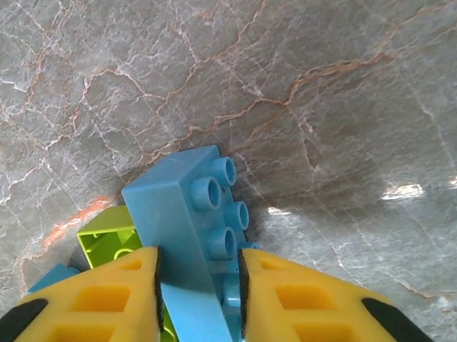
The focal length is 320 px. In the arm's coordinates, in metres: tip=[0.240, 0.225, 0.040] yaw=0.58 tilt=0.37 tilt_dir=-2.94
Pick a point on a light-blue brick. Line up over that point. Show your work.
Light-blue brick: pixel (184, 204)
Going straight down, the gripper lands at: (204, 263)
Offset right in the image ≈ -0.003 m
Offset up in the image ≈ 0.021 m
Image right, in the arm's axes = (cos(yaw), sin(yaw)) = (cos(0.58), sin(0.58)) = (0.836, 0.548)
Image up, in the arm's axes = (-sin(yaw), cos(yaw)) = (-0.548, 0.836)
Move = offset right × image right + offset up × image up = -0.003 × (0.836, 0.548) + 0.021 × (-0.548, 0.836) = (-0.014, 0.016) m
New position = tip + move = (0.240, 0.225) + (-0.014, 0.016) = (0.226, 0.241) m
Distance to move = √((-0.014)² + 0.016²) = 0.021 m
Lined up to begin with (within 0.02 m)? 0.021 ≥ 0.02, so no
